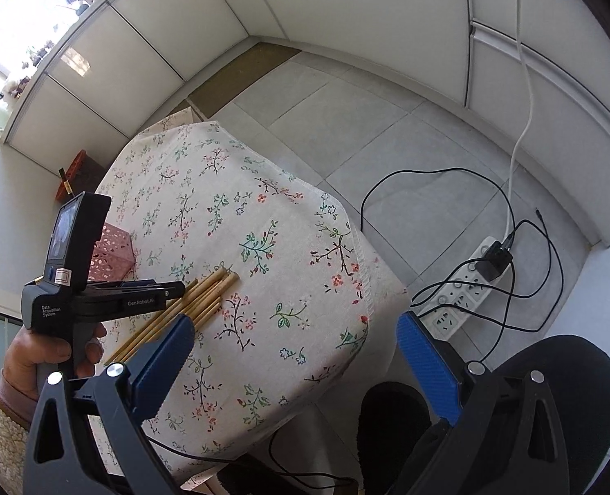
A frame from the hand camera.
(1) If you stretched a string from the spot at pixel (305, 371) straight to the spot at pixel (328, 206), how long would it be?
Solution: It comes to 163 millimeters.
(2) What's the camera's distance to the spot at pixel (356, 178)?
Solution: It's 537 millimeters away.
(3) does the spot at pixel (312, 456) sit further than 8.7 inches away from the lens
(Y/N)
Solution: Y
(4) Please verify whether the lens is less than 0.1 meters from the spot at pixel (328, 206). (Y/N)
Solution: N
